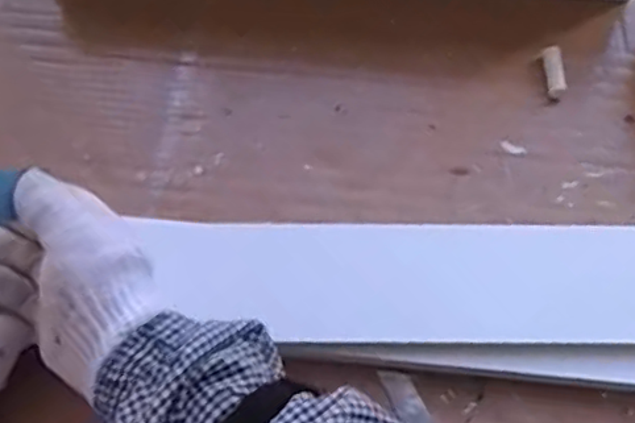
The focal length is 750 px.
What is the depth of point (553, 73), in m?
0.577
